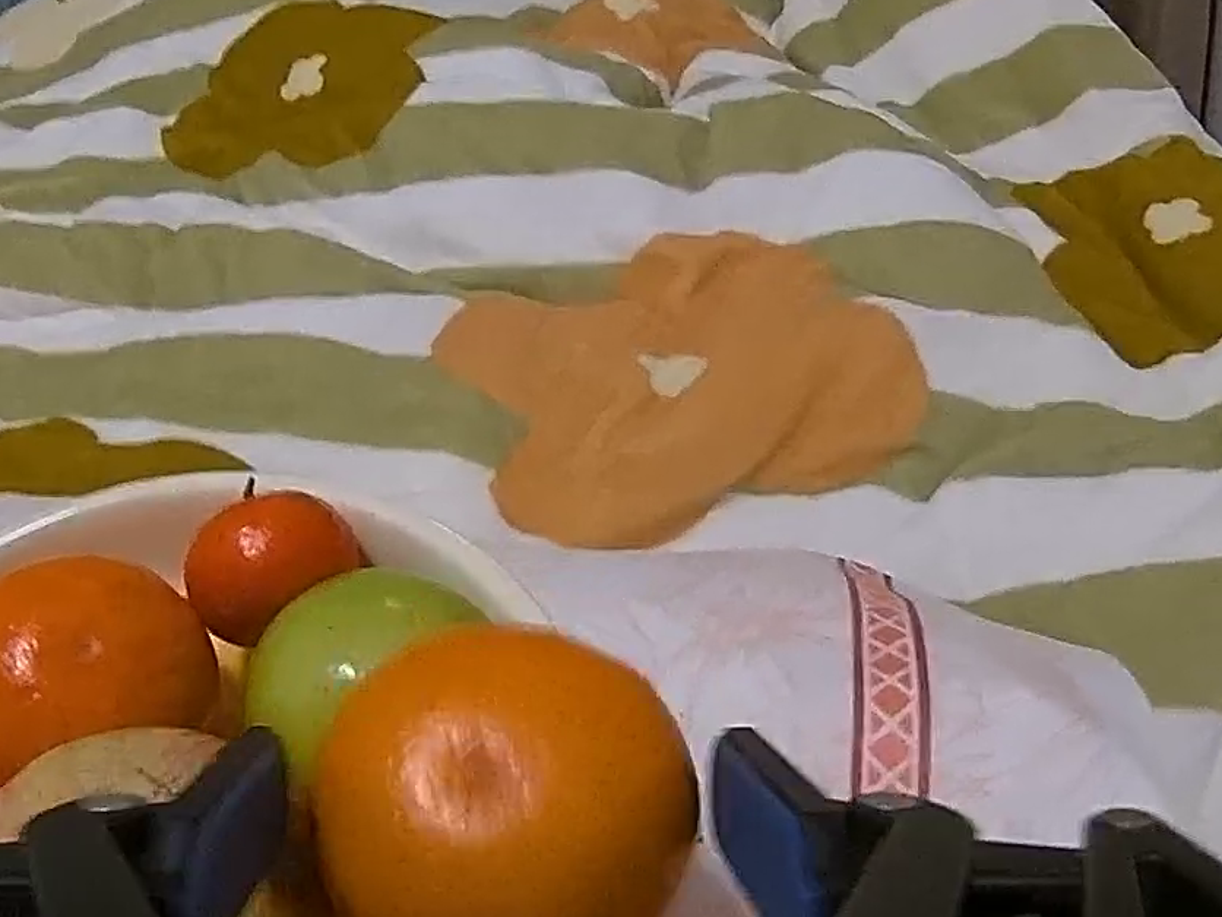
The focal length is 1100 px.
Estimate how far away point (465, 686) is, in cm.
13.8
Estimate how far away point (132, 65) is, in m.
1.000
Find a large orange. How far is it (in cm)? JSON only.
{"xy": [502, 790], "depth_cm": 12.8}
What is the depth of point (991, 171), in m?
0.753
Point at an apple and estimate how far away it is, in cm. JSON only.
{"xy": [339, 631], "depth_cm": 20.2}
